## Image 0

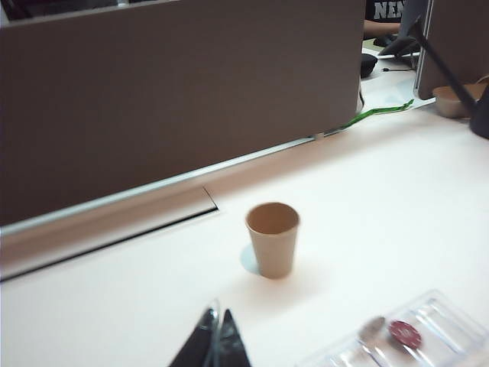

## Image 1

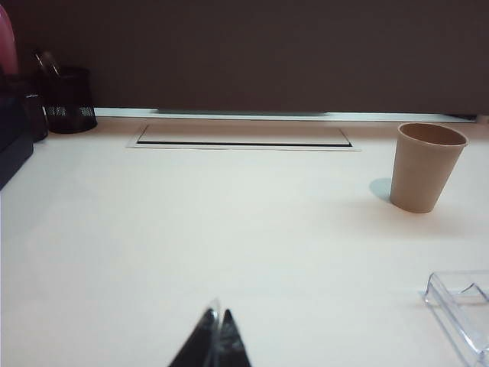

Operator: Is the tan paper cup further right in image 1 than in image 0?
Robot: Yes.
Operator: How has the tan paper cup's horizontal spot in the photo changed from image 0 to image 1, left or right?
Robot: Right.
